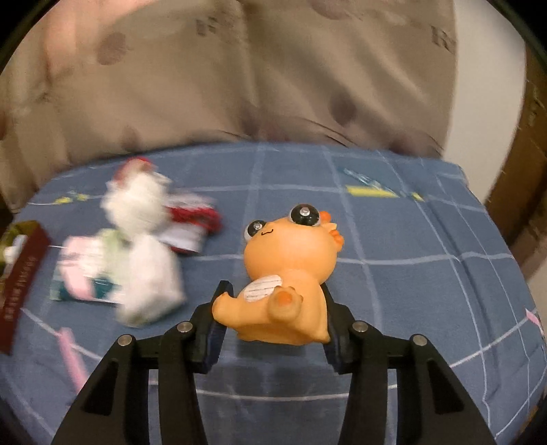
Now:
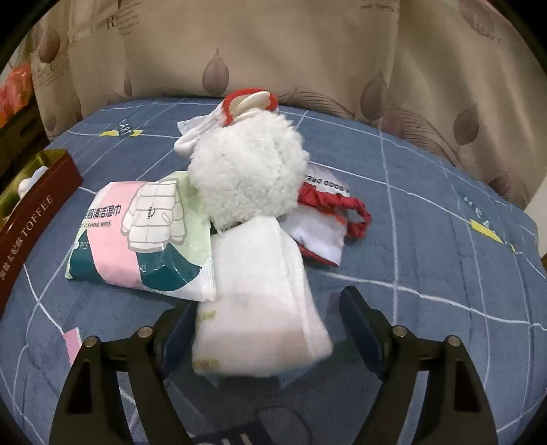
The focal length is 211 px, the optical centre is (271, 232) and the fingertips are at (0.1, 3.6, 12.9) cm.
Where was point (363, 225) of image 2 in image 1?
[215, 223]
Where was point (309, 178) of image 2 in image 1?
[179, 203]
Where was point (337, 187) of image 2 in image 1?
[200, 203]
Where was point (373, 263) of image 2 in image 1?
[227, 245]
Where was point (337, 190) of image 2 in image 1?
[197, 205]
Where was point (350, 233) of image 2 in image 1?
[208, 230]
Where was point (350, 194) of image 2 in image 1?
[211, 205]
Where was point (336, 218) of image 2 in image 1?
[194, 223]
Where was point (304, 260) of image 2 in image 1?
[176, 254]
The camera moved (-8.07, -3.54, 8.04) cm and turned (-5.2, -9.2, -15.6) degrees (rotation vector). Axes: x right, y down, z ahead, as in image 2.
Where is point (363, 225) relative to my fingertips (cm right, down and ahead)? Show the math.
In image 1: (215, 223)
Lens distortion: too large to triangulate
Estimated depth: about 13.6 cm
Right of the camera: about 6.4 cm
Down from the camera: about -0.5 cm
Offset = (right, down, depth) - fingertips = (6.4, -0.5, 13.6) - (0.1, 3.6, 12.9) = (6.3, -4.1, 0.7) cm
Between the fingers? no
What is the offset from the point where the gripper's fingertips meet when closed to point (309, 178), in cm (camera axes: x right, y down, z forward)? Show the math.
In image 1: (179, 203)
Lens distortion: too large to triangulate
Estimated depth: about 15.2 cm
Right of the camera = (x - centre x) * depth / focal length = (309 - 271) * 15.2 / 211 = 2.7 cm
Down from the camera = (y - centre y) * depth / focal length = (178 - 232) * 15.2 / 211 = -3.9 cm
Offset = (right, down, depth) - fingertips = (2.7, -3.9, 15.2) - (0.1, 3.6, 12.9) = (2.6, -7.5, 2.3) cm
Between the fingers? no
